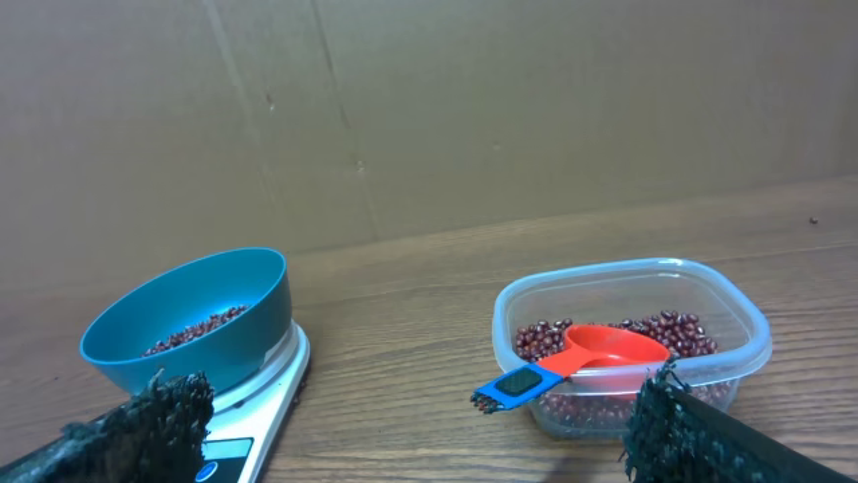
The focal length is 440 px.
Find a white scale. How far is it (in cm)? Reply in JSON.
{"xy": [251, 408], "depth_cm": 34.8}
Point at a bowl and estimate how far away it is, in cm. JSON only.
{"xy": [236, 277], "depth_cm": 44.5}
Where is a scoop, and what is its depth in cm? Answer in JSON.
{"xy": [603, 346], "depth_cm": 28.2}
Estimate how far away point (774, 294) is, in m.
0.375
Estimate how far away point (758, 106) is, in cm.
52.2
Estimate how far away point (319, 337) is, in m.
0.462
